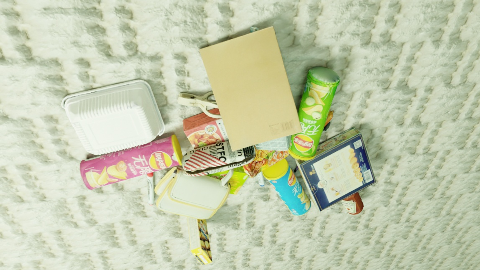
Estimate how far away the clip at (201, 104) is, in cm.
79.6
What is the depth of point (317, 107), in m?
0.837
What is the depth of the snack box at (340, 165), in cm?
102.7
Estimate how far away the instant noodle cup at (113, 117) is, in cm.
76.6
